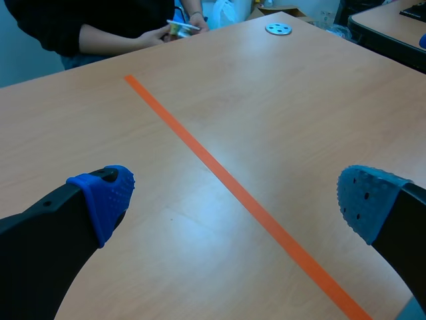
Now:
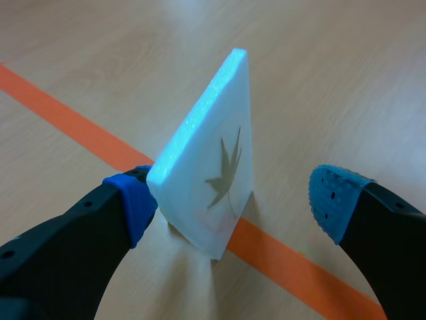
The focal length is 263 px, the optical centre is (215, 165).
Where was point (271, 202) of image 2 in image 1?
[256, 185]
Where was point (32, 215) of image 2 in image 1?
[162, 163]
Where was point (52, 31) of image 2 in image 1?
[176, 81]
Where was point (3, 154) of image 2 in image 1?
[151, 136]
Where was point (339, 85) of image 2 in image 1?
[305, 149]
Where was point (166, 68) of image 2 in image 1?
[228, 118]
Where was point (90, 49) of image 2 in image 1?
[193, 97]
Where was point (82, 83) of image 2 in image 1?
[188, 114]
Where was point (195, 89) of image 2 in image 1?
[239, 132]
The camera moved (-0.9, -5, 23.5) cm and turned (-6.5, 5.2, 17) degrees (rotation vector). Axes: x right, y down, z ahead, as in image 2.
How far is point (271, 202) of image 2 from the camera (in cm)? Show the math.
Match in image 1: (256, 185)
Lens distortion: small
Without the rotation = (256, 185) rotated by (6.5, -5.2, -17) degrees = (232, 146)
Disparity in y = 146 - 202 = -56 px
Pixels from centre = 146 - 165 = -19 px
Depth = (focal length × move down - pixels from centre × move ahead) / disparity = (263 × (-5) - (-19) × 23.5) / (-56) = (-1315 - (-446.5)) / (-56) = -868.5 / (-56) = 15.5 cm
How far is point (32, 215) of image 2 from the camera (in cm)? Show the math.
Match in image 1: (162, 163)
Lens distortion: small
Without the rotation = (162, 163) rotated by (6.5, -5.2, -17) degrees = (134, 153)
Disparity in x = 134 - 32 = 102 px
Pixels from centre = 134 - 215 = -81 px
Depth = (focal length × move right - pixels from centre × move ahead) / disparity = (263 × (-0.9) - (-81) × 23.5) / 102 = (-236.7 - (-1903.5)) / 102 = 1666.8 / 102 = 16.3 cm
